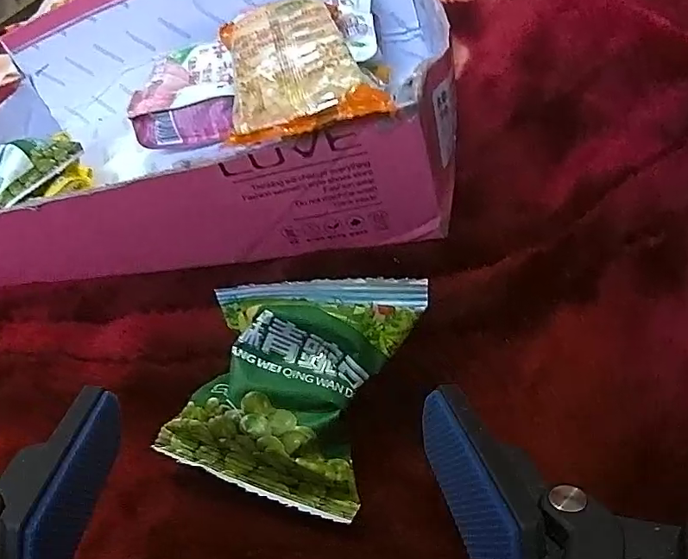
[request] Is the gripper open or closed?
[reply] It is open.
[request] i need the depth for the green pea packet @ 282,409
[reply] Approx. 12.4 cm.
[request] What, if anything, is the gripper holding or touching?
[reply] The gripper isn't holding anything.
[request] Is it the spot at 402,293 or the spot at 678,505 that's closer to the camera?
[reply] The spot at 678,505.
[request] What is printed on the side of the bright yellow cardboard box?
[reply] The cardboard box is pink, not yellow, and its side has dark printed lettering including "LUVE".
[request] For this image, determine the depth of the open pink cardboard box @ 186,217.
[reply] Approx. 17.4 cm.
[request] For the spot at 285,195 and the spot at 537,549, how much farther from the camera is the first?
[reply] Approx. 9.5 cm.
